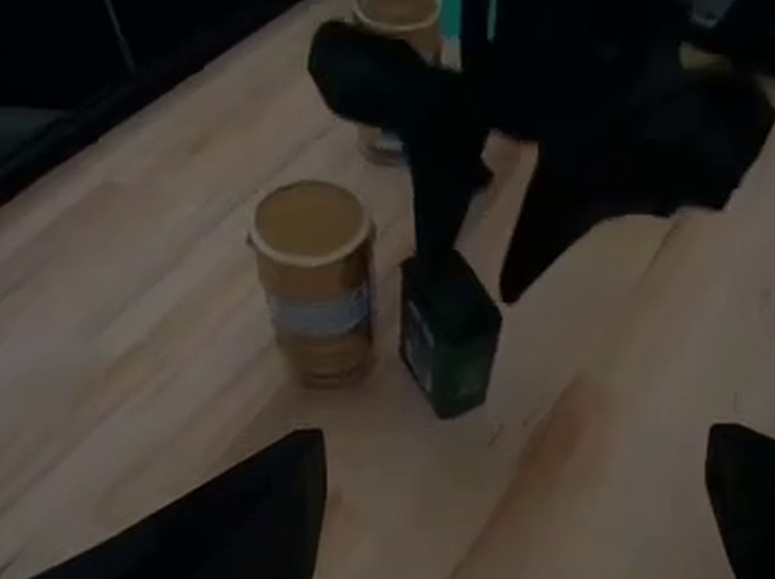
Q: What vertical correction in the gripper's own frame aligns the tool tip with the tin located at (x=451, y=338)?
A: 0.065 metres down
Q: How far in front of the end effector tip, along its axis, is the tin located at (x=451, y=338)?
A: 0.229 metres
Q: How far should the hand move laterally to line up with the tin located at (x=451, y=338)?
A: 0.013 metres to the left
